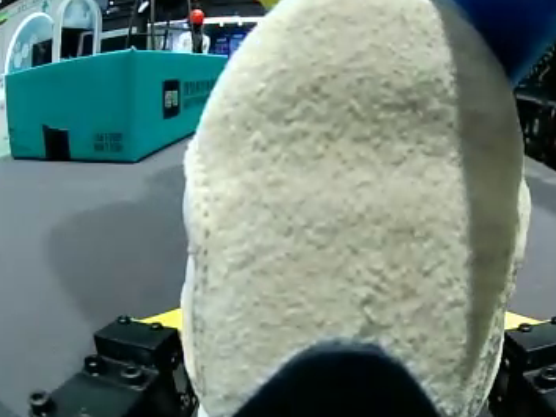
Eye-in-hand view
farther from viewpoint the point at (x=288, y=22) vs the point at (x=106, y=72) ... point at (x=106, y=72)
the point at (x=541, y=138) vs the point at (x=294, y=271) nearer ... point at (x=294, y=271)
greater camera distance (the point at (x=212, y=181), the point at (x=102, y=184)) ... point at (x=102, y=184)
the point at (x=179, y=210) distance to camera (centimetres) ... 26
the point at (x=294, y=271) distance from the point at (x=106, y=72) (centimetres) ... 42
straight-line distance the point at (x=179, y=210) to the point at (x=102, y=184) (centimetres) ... 13
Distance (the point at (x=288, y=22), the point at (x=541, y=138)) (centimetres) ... 303
